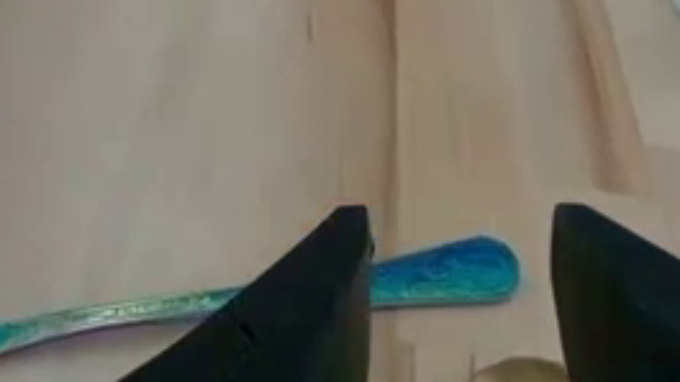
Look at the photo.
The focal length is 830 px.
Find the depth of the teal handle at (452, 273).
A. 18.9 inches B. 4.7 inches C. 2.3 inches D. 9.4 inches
D

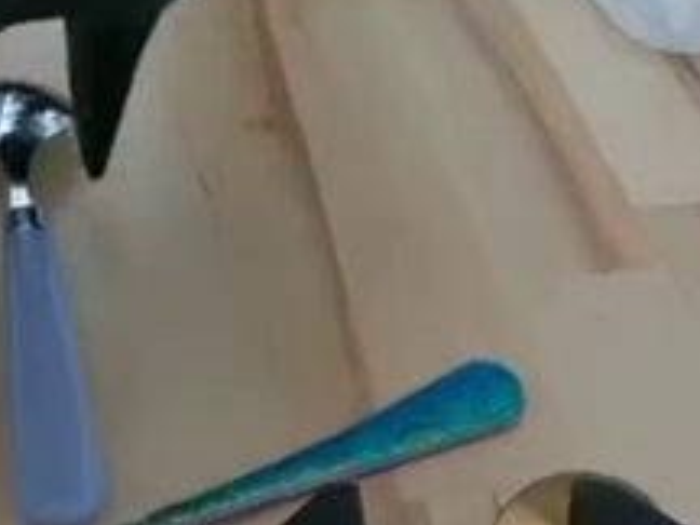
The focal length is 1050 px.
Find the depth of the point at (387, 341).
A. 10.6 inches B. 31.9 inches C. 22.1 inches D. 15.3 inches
A

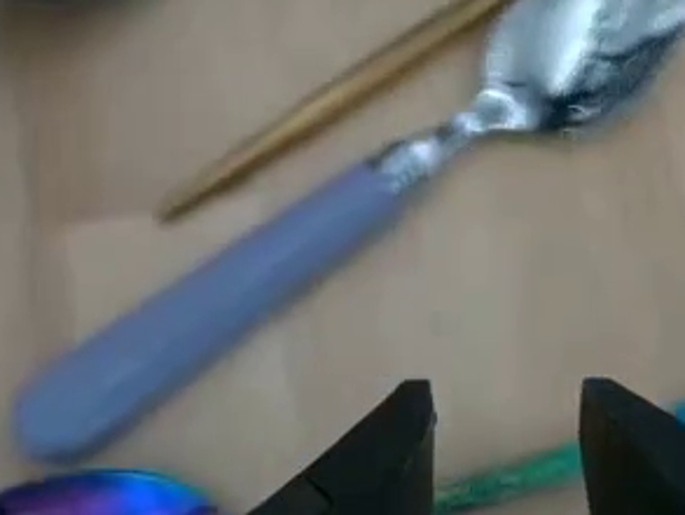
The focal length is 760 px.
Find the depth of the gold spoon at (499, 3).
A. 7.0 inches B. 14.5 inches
A

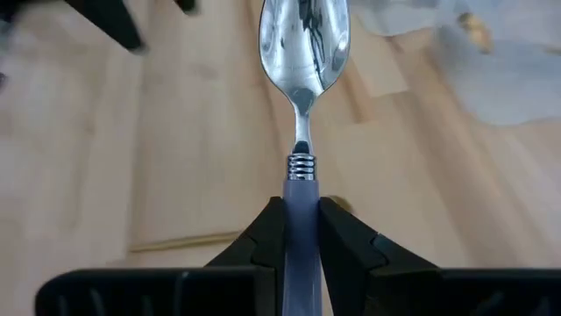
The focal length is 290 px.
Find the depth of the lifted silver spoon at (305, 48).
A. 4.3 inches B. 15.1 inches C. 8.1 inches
A

